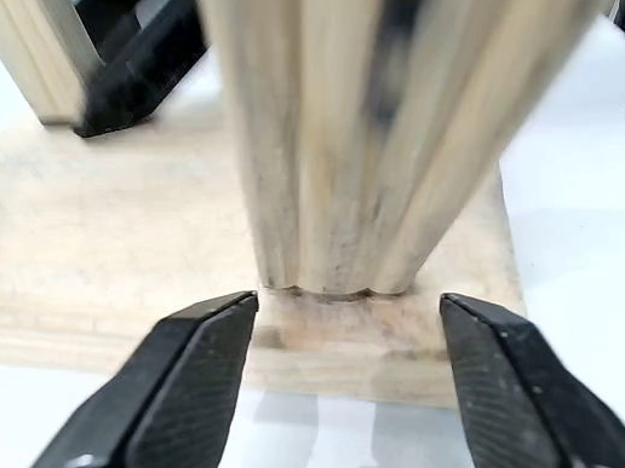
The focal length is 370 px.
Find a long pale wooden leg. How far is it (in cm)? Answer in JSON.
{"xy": [24, 12], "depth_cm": 14.1}
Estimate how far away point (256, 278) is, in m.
0.119
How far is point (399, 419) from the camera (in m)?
0.106
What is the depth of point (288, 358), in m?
0.108
